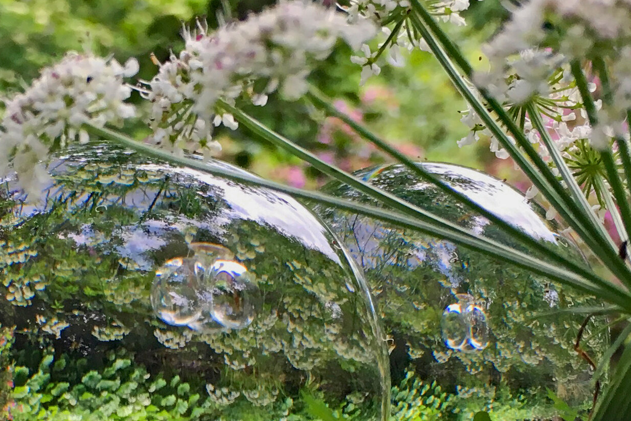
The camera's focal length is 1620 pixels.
[request] Give the true size of the white flower cluster located at (244, 67) along its longest axis. Answer in a sentence.
[reply] In the real world, the longest dimension of the white flower cluster located at (244, 67) is about 3.9 centimetres.
